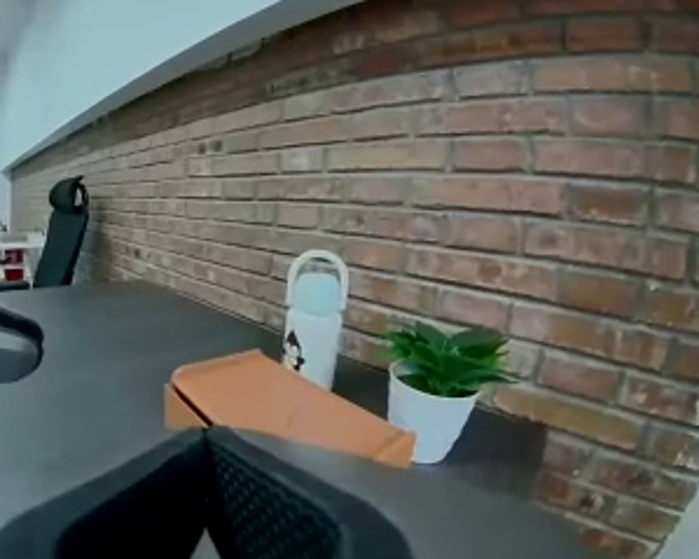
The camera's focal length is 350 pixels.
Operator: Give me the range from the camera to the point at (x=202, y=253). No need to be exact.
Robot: 0.95 meters
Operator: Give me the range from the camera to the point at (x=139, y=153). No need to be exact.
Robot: 1.10 meters
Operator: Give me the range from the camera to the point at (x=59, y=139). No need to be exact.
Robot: 1.56 meters
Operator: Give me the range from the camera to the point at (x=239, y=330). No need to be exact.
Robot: 0.79 meters
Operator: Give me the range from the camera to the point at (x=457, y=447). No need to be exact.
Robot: 0.49 meters
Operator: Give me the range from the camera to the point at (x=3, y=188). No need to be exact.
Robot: 2.81 meters
